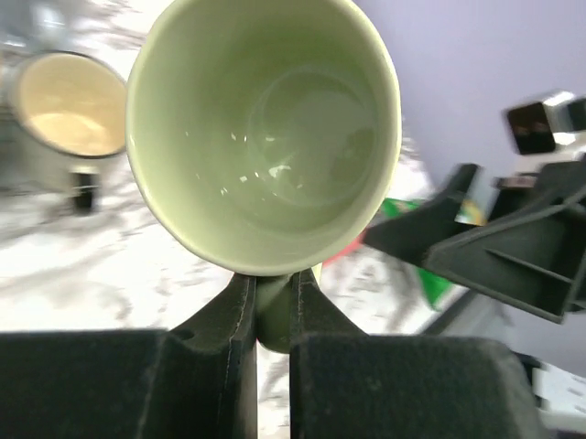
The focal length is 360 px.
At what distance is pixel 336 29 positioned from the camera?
10.2cm

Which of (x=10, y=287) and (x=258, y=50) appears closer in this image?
(x=258, y=50)

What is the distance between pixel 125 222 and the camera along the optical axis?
34.5 centimetres

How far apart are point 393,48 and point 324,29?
759 millimetres

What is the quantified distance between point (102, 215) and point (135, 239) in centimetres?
3.7

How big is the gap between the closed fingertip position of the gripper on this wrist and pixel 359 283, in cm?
38.6

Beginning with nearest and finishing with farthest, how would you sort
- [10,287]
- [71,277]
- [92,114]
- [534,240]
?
[534,240], [10,287], [71,277], [92,114]

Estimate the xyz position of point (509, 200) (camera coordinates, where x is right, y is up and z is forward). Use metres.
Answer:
(0.167, 0.018, 0.277)

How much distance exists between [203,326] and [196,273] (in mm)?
306

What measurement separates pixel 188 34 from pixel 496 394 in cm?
11.5

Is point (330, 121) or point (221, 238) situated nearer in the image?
point (221, 238)

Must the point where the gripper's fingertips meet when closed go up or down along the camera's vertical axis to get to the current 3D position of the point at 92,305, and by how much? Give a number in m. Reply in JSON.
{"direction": "down", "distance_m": 0.052}

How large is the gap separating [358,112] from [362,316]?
406 mm

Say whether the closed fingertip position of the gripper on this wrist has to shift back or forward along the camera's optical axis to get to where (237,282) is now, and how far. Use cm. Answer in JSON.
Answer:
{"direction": "back", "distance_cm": 3.7}

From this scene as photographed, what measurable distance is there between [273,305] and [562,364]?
0.830 metres

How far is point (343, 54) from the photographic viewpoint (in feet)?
0.374

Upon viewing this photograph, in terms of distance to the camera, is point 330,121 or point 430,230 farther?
point 430,230

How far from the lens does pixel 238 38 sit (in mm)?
117

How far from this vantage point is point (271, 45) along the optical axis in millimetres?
123

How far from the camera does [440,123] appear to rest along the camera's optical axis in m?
0.733

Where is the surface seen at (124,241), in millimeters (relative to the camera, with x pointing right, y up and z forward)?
(-163, -17, 339)

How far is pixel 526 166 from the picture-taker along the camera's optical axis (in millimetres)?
279

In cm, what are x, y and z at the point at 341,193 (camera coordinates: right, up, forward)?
(1.9, 1.3, 14.8)

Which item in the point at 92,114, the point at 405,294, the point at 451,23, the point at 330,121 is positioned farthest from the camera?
the point at 451,23

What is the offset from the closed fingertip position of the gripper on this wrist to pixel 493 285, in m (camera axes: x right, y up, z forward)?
(0.117, -0.016, 0.048)

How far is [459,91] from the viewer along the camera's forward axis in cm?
69.5

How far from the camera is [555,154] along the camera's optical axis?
25.7 cm
